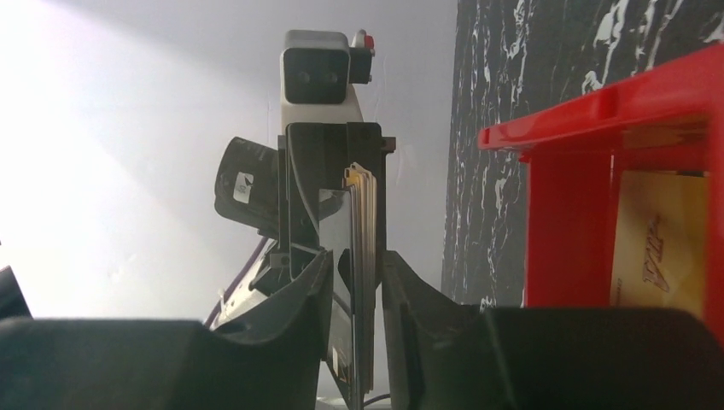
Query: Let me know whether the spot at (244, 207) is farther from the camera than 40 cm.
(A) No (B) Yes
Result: A
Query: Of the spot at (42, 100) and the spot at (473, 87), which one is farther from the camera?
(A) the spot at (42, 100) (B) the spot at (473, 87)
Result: A
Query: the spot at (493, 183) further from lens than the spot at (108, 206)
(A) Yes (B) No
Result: B
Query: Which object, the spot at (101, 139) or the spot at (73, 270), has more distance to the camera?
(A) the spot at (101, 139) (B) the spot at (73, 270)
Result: B
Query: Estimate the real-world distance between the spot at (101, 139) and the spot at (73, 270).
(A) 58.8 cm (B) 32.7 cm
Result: B
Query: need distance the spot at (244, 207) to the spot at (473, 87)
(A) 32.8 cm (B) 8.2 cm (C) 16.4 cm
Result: A
